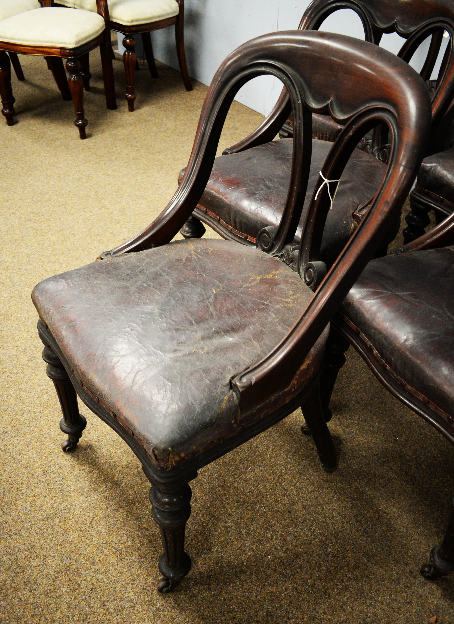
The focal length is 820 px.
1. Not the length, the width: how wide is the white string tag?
around 0.04 m
